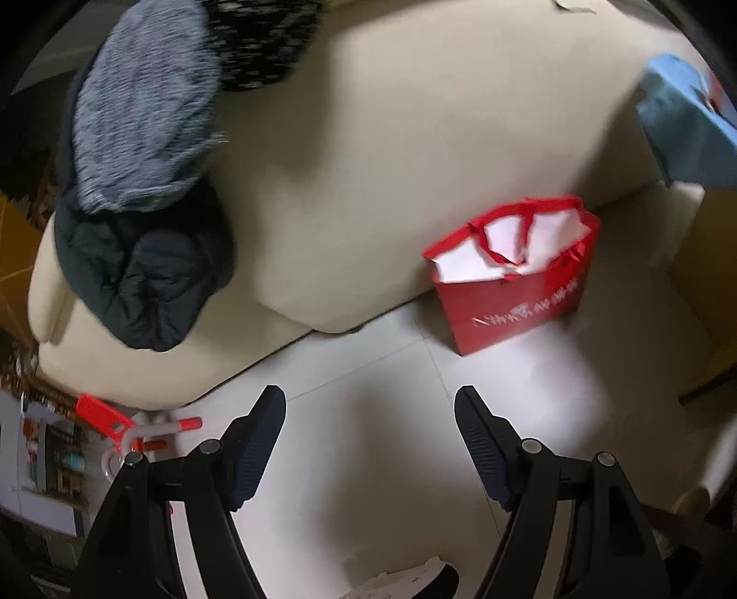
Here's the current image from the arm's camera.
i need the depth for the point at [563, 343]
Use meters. 0.245 m
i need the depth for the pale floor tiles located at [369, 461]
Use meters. 0.290 m
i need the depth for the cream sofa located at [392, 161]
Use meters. 0.158 m
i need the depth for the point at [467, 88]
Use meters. 0.120 m
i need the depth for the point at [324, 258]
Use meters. 0.215 m
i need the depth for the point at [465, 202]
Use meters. 0.199 m
